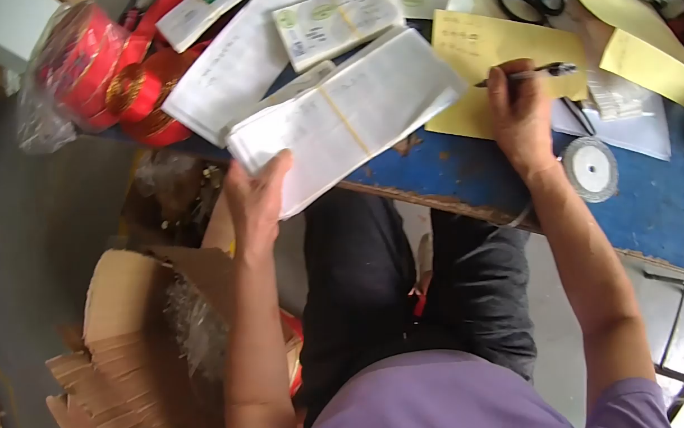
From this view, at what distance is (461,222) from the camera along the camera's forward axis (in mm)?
498

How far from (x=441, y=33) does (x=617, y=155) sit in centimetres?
28.1

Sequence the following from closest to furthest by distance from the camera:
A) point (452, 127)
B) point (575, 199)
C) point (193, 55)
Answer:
1. point (575, 199)
2. point (452, 127)
3. point (193, 55)

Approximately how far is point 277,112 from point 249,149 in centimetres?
5.4

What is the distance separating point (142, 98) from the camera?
0.393 m

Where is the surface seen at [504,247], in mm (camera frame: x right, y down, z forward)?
(239, 48, 468)

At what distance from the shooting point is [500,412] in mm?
209

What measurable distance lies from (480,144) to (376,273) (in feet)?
0.827

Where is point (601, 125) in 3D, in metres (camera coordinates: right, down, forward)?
(0.327, -0.118, 0.339)

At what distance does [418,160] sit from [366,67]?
0.422 ft

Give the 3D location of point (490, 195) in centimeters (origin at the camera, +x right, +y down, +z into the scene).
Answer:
(17.0, -2.2, 37.2)

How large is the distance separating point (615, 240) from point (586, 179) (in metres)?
0.089

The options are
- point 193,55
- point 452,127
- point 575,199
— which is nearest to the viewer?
point 575,199

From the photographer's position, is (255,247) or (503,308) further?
(503,308)

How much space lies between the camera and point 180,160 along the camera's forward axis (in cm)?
93.8

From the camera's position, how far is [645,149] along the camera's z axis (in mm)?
327

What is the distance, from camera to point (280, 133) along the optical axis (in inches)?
15.13

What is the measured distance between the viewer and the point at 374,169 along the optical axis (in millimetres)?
400

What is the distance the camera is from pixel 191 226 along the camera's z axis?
3.290 ft

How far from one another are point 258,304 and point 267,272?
36 mm

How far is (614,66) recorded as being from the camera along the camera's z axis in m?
0.291

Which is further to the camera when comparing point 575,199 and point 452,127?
point 452,127

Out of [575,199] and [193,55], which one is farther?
[193,55]
